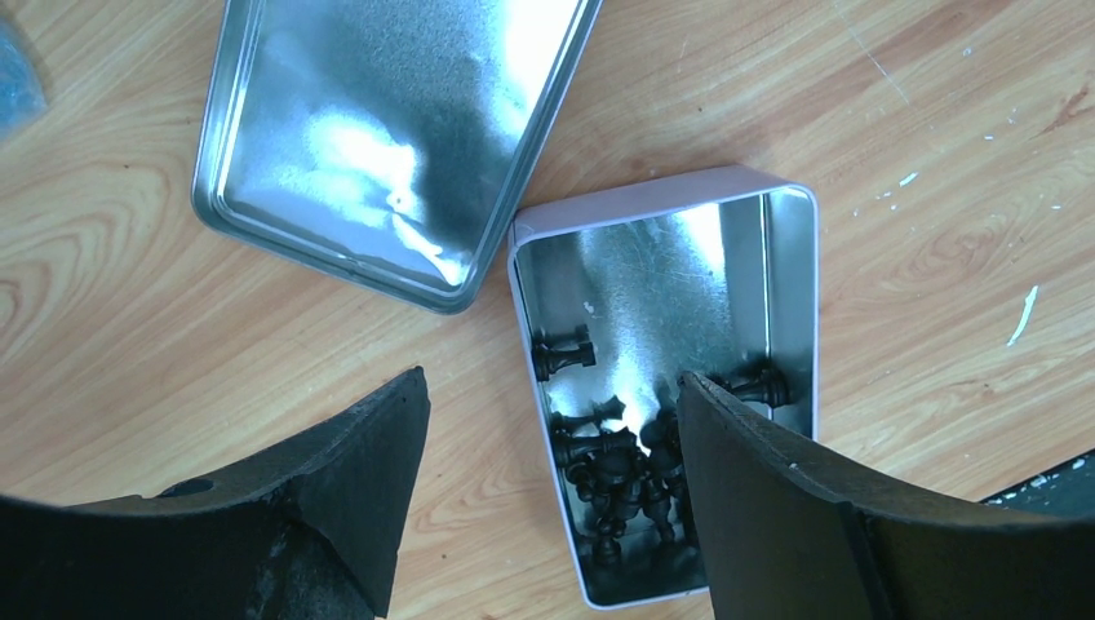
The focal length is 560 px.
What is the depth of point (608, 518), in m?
0.295
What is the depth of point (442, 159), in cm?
22.9
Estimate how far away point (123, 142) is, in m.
0.219
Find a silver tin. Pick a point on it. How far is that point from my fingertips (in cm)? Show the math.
Where the fingertips would meet: at (552, 381), depth ~ 14.9 cm
Silver tin: at (381, 109), depth ~ 22.0 cm
Ahead = object depth - fingertip depth = 22.0 - 14.9 = 7.1 cm
Right of the fingertips ~ -6.8 cm
Down from the fingertips ~ -9.9 cm
Straight-line distance = sqrt(ahead**2 + right**2 + down**2) = sqrt(7.1**2 + (-6.8)**2 + (-9.9)**2) = 14.0 cm
